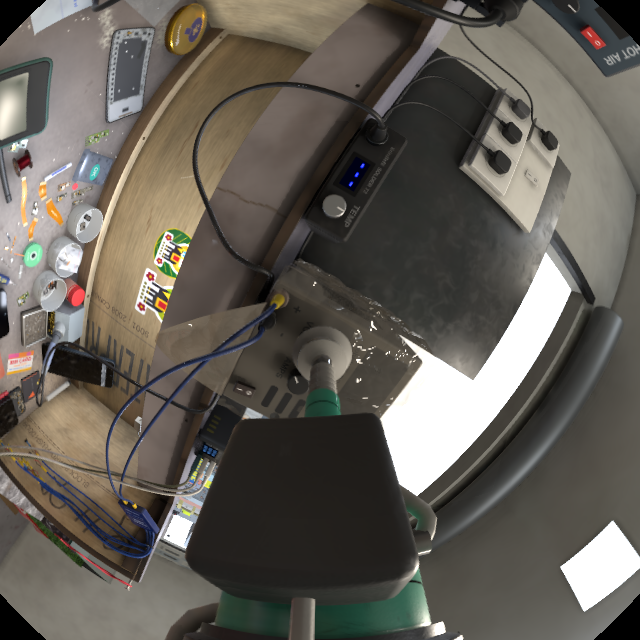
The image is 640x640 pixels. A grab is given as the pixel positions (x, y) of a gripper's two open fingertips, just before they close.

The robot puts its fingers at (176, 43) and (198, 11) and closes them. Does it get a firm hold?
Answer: No

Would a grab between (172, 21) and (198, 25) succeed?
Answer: No

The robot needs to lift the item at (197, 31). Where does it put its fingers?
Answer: [[173, 22], [187, 44]]

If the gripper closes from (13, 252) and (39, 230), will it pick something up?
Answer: No

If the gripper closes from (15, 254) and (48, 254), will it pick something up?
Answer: No

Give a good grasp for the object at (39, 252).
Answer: [[26, 236], [39, 270]]

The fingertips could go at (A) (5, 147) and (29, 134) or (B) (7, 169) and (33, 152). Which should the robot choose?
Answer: B

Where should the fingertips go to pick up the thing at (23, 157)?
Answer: [[17, 146], [24, 177]]

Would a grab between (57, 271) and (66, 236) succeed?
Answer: Yes

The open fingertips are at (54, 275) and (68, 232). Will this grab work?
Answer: Yes

